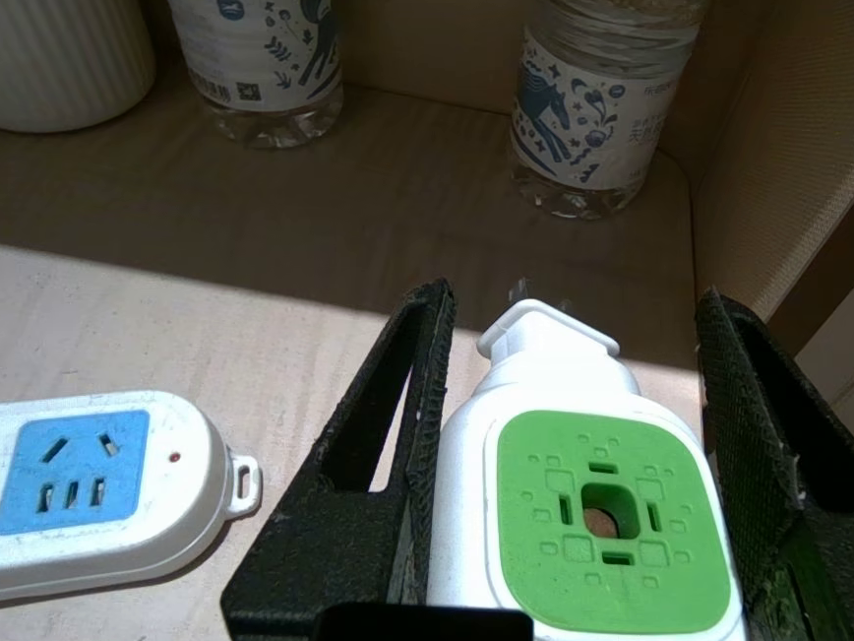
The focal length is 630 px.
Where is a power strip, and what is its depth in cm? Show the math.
Position in the image: (70, 493)
Edges: (60, 398), (79, 588)
Size in the image = sqrt((79 - 60)^2 + (588 - 398)^2) = 191 px
True size: about 5.5 cm
Depth = focal length * true size / size in the image = 630 * 5.5 / 191 = 18.1 cm
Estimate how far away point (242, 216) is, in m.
0.278
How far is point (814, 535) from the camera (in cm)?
7.3
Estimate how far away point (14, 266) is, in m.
0.252
